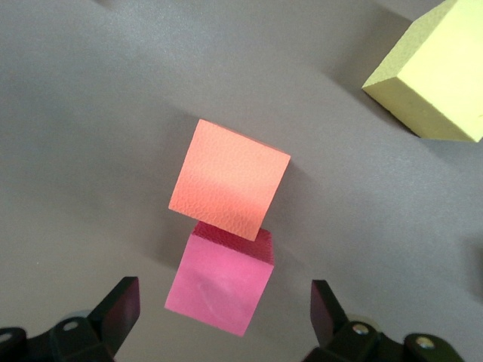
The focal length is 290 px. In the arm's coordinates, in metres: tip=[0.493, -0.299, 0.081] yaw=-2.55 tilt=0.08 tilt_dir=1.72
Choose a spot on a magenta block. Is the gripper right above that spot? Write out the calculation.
Magenta block: at (225, 268)
Where the gripper would land: (230, 269)
Error right in the image ≈ -0.003 m
Error up in the image ≈ 0.001 m
Image right, in the arm's axes = (cos(yaw), sin(yaw)) = (cos(-2.55), sin(-2.55)) = (-0.830, -0.558)
Image up, in the arm's axes = (-sin(yaw), cos(yaw)) = (0.558, -0.830)
Move = error right * image right + error up * image up = -0.003 * (-0.830, -0.558) + 0.001 * (0.558, -0.830) = (0.003, 0.001) m
Goal = tip + move = (0.493, -0.299) + (0.003, 0.001) = (0.496, -0.298) m
Length of the move = sqrt(0.003^2 + 0.001^2) = 0.003 m
Lined up (within 0.02 m)? 0.003 < 0.02, so yes
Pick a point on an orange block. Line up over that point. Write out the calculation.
Orange block: at (230, 175)
Where the gripper would land: (230, 269)
Error right in the image ≈ 0.003 m
Error up in the image ≈ 0.063 m
Image right, in the arm's axes = (cos(yaw), sin(yaw)) = (cos(-2.55), sin(-2.55)) = (-0.830, -0.558)
Image up, in the arm's axes = (-sin(yaw), cos(yaw)) = (0.558, -0.830)
Move = error right * image right + error up * image up = 0.003 * (-0.830, -0.558) + 0.063 * (0.558, -0.830) = (0.033, -0.054) m
Goal = tip + move = (0.493, -0.299) + (0.033, -0.054) = (0.526, -0.353) m
Length of the move = sqrt(0.033^2 + (-0.054)^2) = 0.063 m
Lined up already (within 0.02 m)? 0.063 >= 0.02, so no
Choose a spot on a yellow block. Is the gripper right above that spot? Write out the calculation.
Yellow block: at (428, 82)
Where the gripper would land: (230, 269)
Error right in the image ≈ 0.118 m
Error up in the image ≈ 0.117 m
Image right, in the arm's axes = (cos(yaw), sin(yaw)) = (cos(-2.55), sin(-2.55)) = (-0.830, -0.558)
Image up, in the arm's axes = (-sin(yaw), cos(yaw)) = (0.558, -0.830)
Move = error right * image right + error up * image up = 0.118 * (-0.830, -0.558) + 0.117 * (0.558, -0.830) = (-0.033, -0.163) m
Goal = tip + move = (0.493, -0.299) + (-0.033, -0.163) = (0.460, -0.462) m
Length of the move = sqrt((-0.033)^2 + (-0.163)^2) = 0.166 m
Lined up (within 0.02 m)? 0.166 >= 0.02, so no
